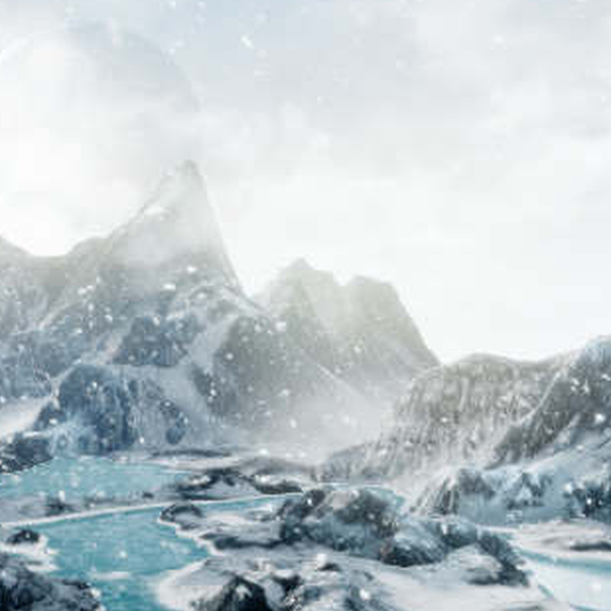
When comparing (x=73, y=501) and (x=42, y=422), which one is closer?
(x=73, y=501)

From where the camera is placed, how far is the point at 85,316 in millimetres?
64781

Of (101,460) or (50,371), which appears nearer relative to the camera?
(101,460)

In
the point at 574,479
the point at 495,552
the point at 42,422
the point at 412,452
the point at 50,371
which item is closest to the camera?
the point at 495,552

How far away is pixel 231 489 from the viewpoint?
75.4ft

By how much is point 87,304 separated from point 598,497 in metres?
55.6

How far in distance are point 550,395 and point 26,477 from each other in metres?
22.0

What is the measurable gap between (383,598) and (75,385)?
37.1 m

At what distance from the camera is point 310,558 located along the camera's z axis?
13.9 meters

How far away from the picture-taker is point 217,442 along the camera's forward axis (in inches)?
1727

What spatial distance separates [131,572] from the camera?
12820 mm

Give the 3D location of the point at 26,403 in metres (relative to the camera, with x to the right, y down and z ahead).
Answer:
(-23.03, 8.23, 50.08)

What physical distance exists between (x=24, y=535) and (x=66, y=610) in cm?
607

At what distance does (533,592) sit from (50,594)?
8.08m

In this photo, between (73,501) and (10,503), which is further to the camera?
(73,501)

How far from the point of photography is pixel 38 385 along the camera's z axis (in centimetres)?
5479

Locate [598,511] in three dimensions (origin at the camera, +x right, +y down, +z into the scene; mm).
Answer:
(7167, 5126, 19586)

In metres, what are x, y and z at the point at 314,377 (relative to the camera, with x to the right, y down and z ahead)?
(0.01, 5.76, 54.98)

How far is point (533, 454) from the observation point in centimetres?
2319

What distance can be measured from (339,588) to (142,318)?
147 feet

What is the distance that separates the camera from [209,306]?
60.1m

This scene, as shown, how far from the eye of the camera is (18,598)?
8967 mm

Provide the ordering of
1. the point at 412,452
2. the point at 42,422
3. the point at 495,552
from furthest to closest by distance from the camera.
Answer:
the point at 42,422, the point at 412,452, the point at 495,552
